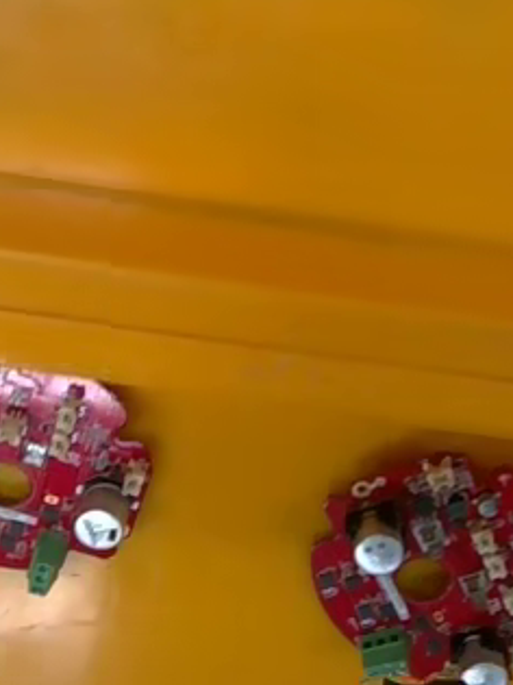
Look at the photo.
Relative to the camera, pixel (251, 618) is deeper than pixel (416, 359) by 4.0 inches.
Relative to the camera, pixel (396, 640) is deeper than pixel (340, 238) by 2.0 inches.
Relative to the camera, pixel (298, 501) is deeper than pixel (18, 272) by 3.9 inches.
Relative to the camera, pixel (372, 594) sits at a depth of 12.2 inches.
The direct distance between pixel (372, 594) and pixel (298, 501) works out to 1.8 inches.
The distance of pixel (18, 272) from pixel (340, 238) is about 4.0 inches.
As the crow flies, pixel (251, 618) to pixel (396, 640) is 2.1 inches.
